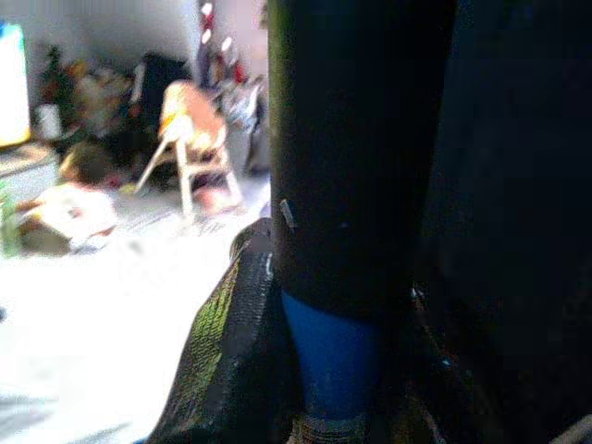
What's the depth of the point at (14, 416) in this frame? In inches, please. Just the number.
38.5

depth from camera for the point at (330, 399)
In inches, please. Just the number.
2.5

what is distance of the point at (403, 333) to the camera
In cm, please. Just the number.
6.3

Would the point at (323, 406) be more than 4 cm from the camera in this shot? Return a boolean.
true

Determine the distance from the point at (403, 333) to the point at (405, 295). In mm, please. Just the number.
7

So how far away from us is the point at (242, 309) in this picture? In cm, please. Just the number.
5.9

